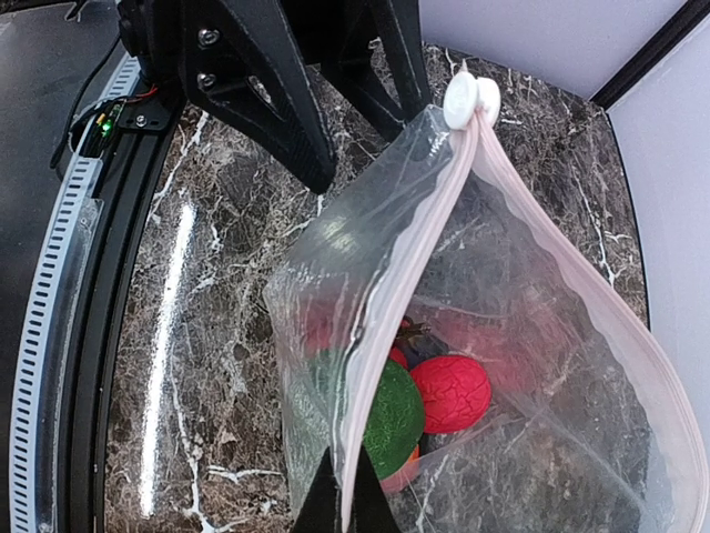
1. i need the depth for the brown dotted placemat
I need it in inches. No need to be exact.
Can't see any brown dotted placemat.
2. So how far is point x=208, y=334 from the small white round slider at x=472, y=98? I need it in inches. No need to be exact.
13 inches.
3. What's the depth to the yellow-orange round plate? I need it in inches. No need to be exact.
Not in frame.
